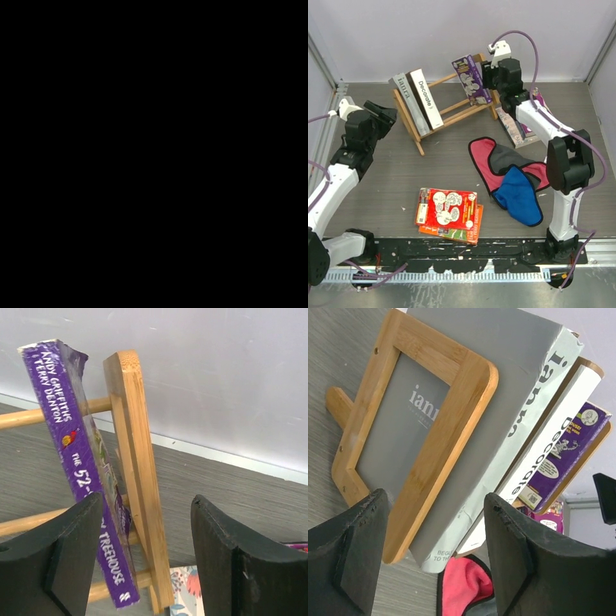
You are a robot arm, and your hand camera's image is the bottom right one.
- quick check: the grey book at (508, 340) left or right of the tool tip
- Right
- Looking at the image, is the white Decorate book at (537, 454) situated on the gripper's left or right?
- Right
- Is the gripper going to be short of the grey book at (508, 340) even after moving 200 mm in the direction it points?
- No
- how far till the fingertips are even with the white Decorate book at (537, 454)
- 7.5 cm
